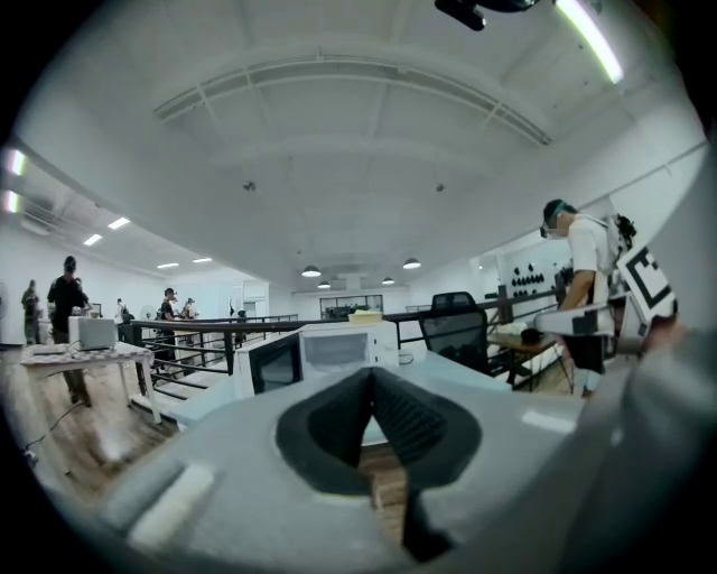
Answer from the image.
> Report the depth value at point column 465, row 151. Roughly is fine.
around 234 centimeters
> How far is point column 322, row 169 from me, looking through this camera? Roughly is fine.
around 269 centimeters
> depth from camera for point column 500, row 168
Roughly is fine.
around 257 centimeters
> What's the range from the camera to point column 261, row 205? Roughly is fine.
around 315 centimeters
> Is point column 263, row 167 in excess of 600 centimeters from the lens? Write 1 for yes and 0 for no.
0
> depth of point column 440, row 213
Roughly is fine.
around 400 centimeters
